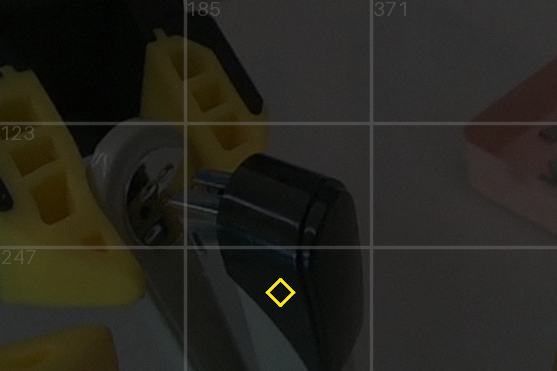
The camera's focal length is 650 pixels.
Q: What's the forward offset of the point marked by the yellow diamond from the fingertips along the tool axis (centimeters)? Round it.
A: 5 centimeters
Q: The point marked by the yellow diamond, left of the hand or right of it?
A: left
